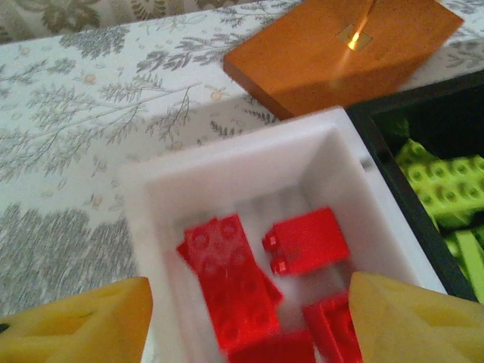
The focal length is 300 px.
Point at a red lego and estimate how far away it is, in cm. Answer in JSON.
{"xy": [306, 242], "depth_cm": 17.2}
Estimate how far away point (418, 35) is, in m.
0.272
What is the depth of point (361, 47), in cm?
26.0
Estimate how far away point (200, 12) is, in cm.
28.7
